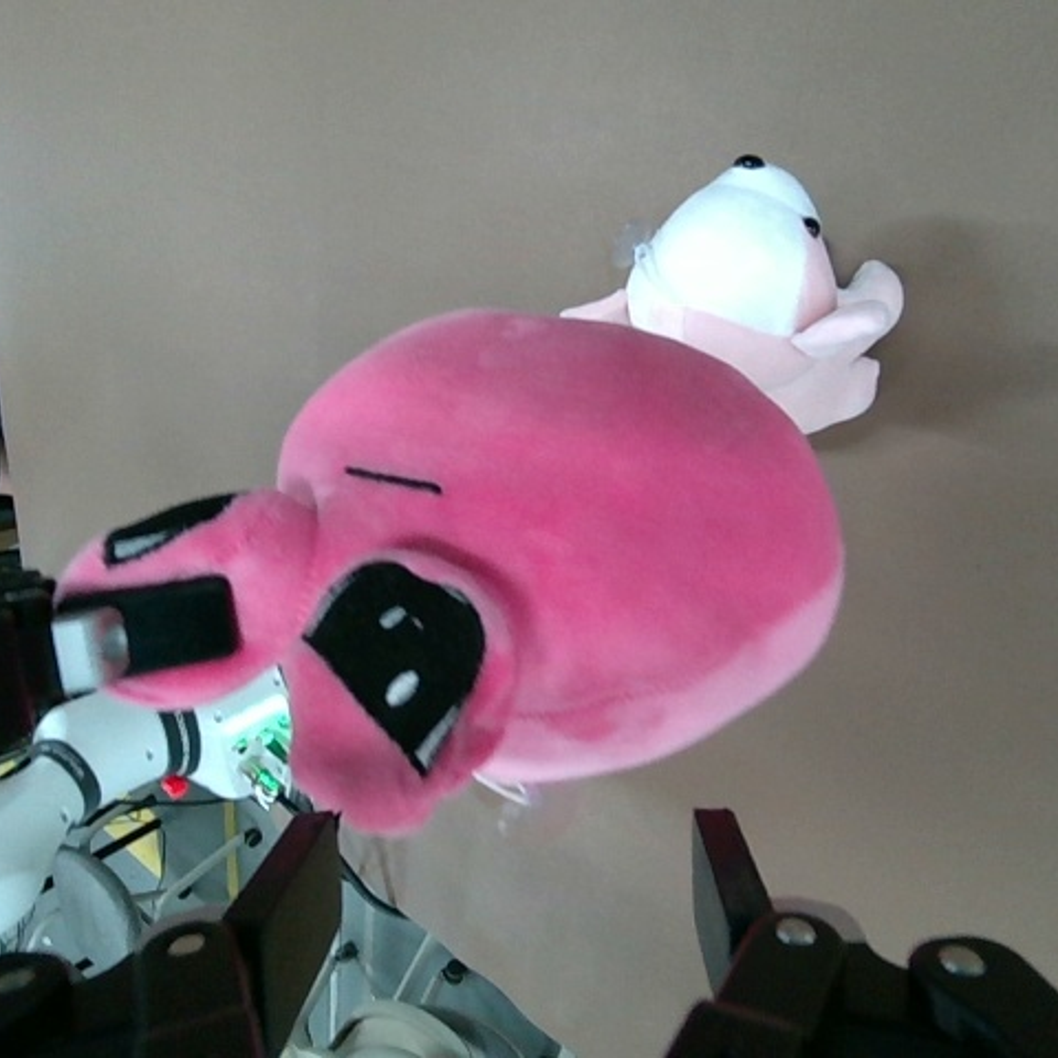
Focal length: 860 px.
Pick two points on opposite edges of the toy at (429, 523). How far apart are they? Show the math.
Real size ≈ 12.5 cm
Opposite edges: (332, 377), (595, 772)
Size in the image = √((595 - 332)² + (772 - 377)²) = 475 px
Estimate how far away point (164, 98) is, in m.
0.89
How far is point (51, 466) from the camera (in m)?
1.27
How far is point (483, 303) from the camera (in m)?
0.70
